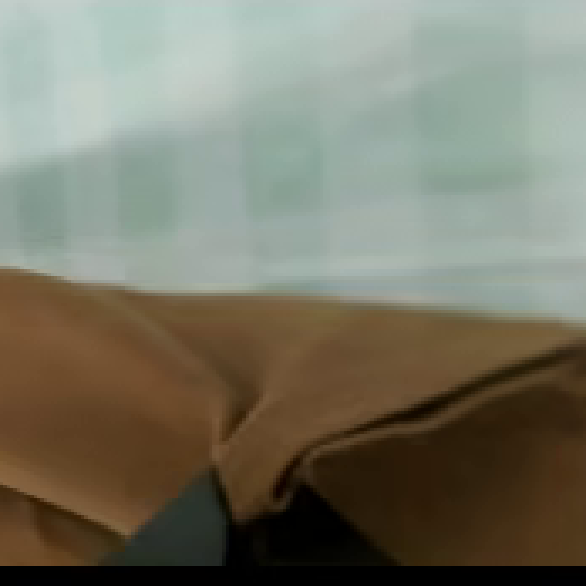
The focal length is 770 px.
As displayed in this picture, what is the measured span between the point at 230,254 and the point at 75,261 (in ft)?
0.335

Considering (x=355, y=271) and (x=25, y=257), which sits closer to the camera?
(x=355, y=271)

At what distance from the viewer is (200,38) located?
334 mm

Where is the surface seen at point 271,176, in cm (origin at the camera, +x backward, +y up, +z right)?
(-32.2, 4.8, -0.9)

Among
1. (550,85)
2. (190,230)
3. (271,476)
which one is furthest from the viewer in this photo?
(190,230)

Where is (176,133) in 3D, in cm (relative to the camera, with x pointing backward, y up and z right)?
(-34.8, 7.2, -5.2)

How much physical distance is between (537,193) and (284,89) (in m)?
0.109

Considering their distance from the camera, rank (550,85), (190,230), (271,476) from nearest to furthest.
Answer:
(271,476) < (550,85) < (190,230)

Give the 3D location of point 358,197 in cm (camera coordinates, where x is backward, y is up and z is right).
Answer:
(-30.0, 3.7, 2.5)

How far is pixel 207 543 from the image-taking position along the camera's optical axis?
0.451ft

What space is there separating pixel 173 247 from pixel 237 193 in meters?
0.045

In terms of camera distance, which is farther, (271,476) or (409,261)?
(409,261)

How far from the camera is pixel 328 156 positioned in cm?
30.5

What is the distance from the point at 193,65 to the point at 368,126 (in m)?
0.092

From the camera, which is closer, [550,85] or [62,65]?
[550,85]

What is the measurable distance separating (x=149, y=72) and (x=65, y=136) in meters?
0.067

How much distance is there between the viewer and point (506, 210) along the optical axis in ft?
0.876

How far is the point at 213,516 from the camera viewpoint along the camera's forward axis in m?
0.150

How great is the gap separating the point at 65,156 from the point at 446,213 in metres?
0.209

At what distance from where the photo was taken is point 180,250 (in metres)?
0.354

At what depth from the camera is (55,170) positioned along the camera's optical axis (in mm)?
397

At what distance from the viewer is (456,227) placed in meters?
0.278

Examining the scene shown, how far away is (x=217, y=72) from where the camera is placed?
0.331 meters
